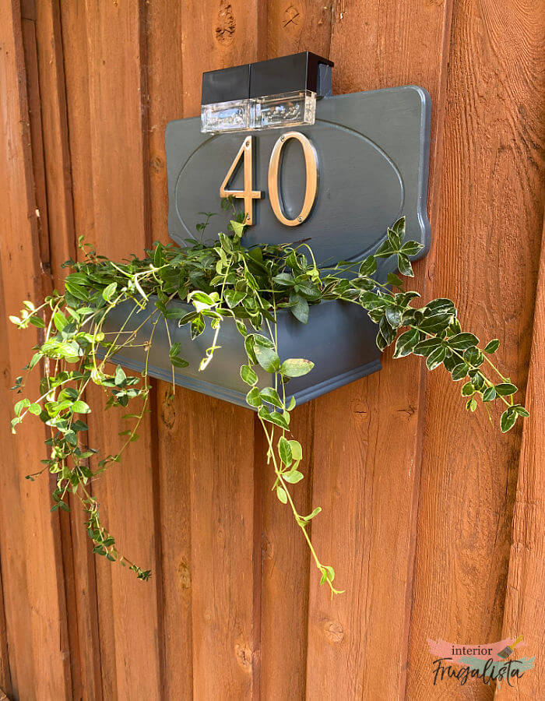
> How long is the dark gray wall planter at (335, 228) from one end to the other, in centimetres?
About 39.3 centimetres
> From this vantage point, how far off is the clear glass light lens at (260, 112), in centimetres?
About 87.7 centimetres
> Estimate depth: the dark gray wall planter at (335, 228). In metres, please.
About 0.845 metres
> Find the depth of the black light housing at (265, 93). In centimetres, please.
About 86.2 centimetres
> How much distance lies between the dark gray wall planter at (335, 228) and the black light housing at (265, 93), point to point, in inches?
About 6.8 inches
